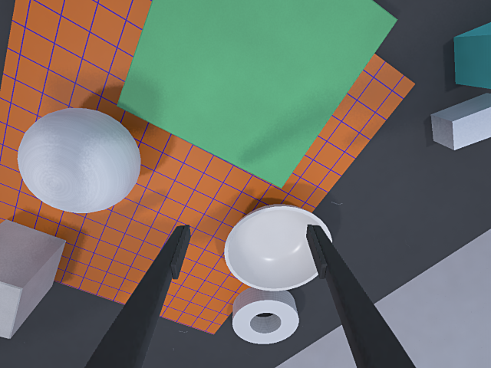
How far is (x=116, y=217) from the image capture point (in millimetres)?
231

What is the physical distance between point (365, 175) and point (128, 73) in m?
0.192

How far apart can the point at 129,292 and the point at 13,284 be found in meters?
0.102

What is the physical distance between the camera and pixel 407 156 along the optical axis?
0.708ft

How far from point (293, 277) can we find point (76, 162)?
19.2cm

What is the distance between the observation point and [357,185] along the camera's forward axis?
0.742 feet

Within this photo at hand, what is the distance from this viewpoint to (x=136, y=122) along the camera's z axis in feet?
0.640

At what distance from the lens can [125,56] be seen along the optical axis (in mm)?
176

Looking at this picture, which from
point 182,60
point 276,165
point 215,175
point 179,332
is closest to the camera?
point 182,60

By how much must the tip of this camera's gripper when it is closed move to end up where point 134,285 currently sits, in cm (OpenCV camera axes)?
(-11.4, 7.9, 13.0)

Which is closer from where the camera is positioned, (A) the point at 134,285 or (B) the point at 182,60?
(B) the point at 182,60

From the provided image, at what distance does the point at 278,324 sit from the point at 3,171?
0.928 feet

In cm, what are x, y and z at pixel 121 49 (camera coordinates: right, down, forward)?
(-8.1, -8.8, 17.4)

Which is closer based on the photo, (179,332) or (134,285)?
(134,285)

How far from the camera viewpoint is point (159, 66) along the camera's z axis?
0.526 feet

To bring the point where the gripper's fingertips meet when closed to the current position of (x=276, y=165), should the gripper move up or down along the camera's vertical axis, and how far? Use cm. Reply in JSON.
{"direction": "up", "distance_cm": 3.8}

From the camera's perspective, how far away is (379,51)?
0.181 metres

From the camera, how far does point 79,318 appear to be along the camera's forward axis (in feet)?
0.957

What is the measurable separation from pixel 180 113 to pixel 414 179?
0.197 metres

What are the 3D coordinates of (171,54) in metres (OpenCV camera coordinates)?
(-0.044, -0.077, 0.158)

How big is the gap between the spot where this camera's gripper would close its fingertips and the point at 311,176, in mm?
101

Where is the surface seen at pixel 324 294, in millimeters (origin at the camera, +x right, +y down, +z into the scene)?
(84, 119, 285)

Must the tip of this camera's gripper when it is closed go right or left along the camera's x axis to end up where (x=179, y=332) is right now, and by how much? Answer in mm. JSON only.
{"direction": "left", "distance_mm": 78}

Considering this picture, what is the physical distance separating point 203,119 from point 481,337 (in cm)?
63.4

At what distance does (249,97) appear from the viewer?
0.170 metres

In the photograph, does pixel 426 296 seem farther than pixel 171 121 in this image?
Yes

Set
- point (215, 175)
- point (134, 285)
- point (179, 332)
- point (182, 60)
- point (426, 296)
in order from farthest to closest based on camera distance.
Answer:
point (426, 296) > point (179, 332) > point (134, 285) > point (215, 175) > point (182, 60)
